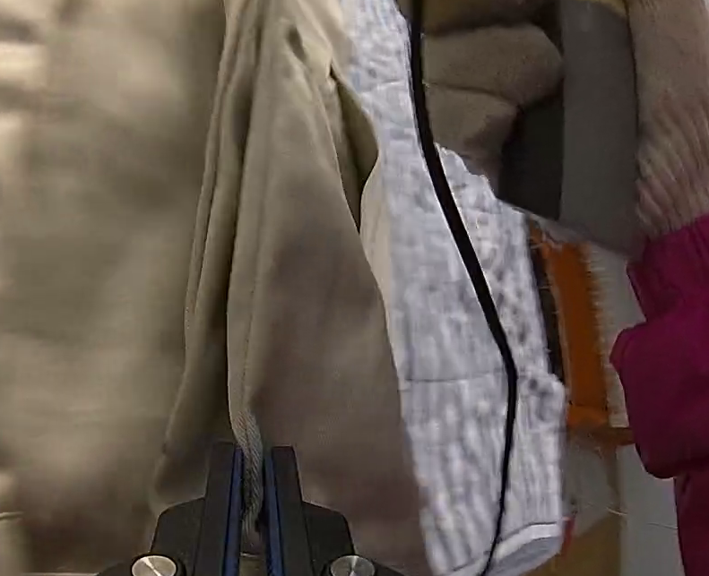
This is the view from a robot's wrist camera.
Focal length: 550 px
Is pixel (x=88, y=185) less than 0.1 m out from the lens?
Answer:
no
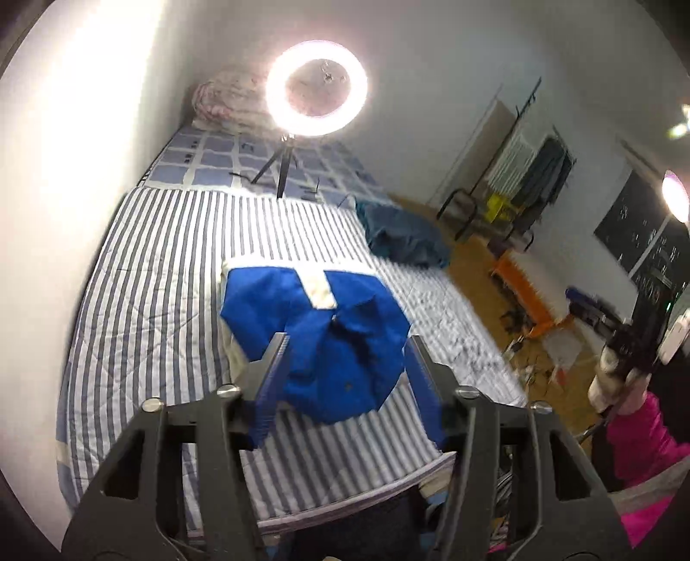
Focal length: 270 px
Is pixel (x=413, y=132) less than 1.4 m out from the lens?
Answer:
no
